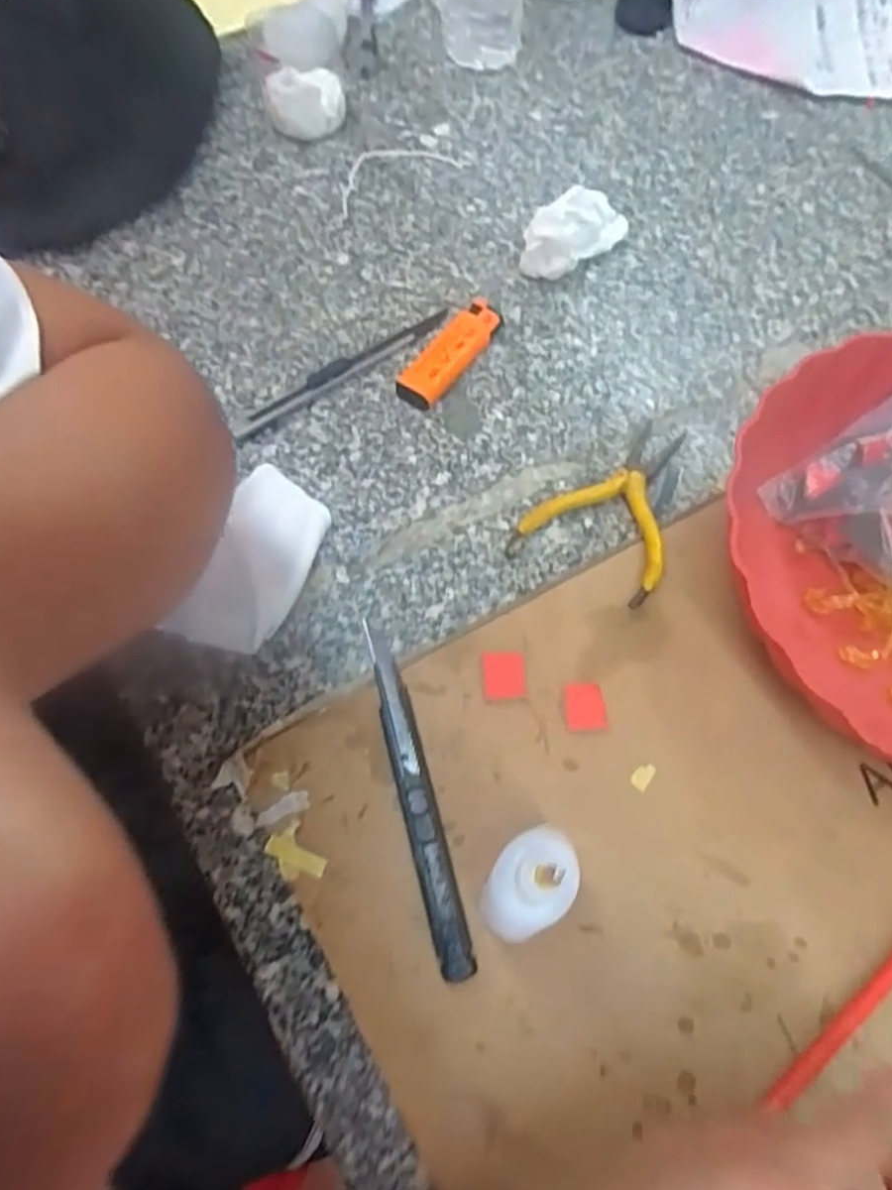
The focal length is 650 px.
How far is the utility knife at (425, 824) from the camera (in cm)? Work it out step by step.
Edge pixels: (372, 626), (462, 983)
Physical size across the line of sight ≈ 16.2 cm
Size in pixels = √((462 - 372)² + (983 - 626)²) = 368 px
Distance from the camera = focal length · physical size / size in pixels = 650 · 16.2 / 368 = 28.6 cm
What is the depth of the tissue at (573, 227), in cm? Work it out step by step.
Edge pixels: (520, 272), (616, 210)
Physical size across the line of sight ≈ 7.1 cm
Size in pixels = √((616 - 520)² + (272 - 210)²) = 114 px
Distance from the camera = focal length · physical size / size in pixels = 650 · 7.1 / 114 = 40.5 cm
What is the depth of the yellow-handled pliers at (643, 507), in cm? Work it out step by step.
Edge pixels: (510, 547), (686, 433)
Physical size across the line of sight ≈ 11.2 cm
Size in pixels = √((686 - 510)² + (547 - 433)²) = 210 px
Distance from the camera = focal length · physical size / size in pixels = 650 · 11.2 / 210 = 34.7 cm
